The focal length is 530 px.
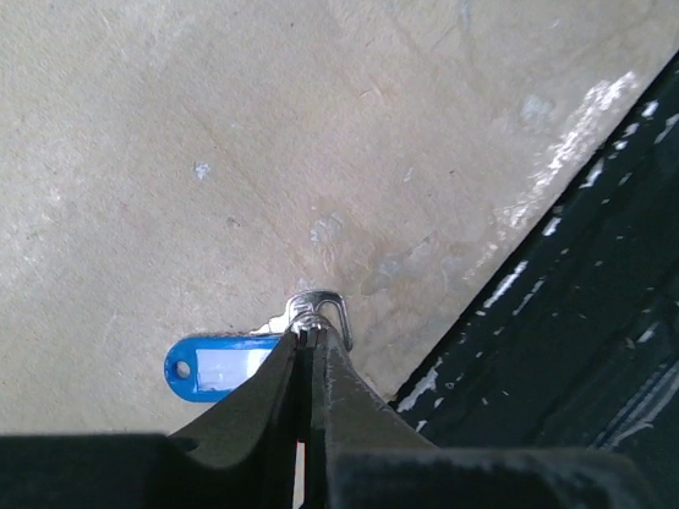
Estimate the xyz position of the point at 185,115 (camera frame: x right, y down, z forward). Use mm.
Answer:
(-50, -45, 169)

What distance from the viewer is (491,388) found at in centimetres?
17.8

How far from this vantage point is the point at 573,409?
177mm

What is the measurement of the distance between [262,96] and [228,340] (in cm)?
8.1

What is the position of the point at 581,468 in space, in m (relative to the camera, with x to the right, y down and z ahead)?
(0.016, 0.014, 0.035)

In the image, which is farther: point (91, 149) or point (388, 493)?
point (91, 149)

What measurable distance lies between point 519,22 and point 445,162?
4.8 cm

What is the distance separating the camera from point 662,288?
0.171 meters

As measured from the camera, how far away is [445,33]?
164 mm

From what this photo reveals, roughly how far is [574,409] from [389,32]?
13.8cm

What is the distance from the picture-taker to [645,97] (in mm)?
165

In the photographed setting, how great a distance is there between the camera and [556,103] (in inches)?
6.55

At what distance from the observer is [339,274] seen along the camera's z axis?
0.176 m

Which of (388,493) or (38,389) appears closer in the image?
(388,493)

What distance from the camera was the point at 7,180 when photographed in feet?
0.568

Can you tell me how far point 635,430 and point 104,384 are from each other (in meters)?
0.181

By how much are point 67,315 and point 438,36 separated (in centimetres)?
15.3

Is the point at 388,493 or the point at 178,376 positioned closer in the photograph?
the point at 388,493

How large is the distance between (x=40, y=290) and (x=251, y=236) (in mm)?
75

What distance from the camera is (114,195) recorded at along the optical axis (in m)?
0.173

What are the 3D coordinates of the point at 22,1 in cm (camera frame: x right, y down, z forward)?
(-10.1, -8.0, 16.5)
